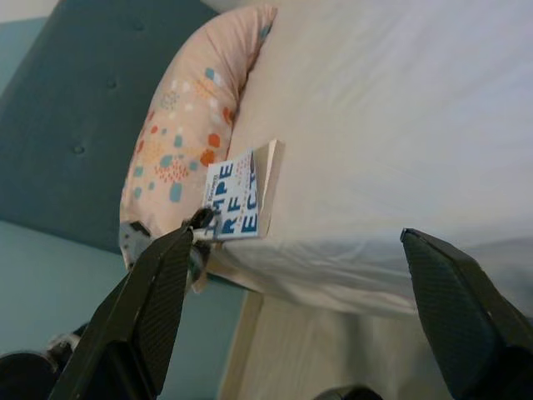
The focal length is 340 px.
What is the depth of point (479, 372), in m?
0.073
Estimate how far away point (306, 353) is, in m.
0.924
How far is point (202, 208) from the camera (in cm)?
55.5
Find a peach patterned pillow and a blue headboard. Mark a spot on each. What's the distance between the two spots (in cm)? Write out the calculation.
Peach patterned pillow: pixel (186, 133), depth ≈ 66.6 cm
Blue headboard: pixel (75, 102), depth ≈ 90.1 cm
Offset in the image plane ≈ 37.8 cm
Depth offset = 90.1 - 66.6 = 23.5 cm
Total distance = √(offset in the image plane² + depth offset²) = √(37.8² + 23.5²) = 44.5 cm
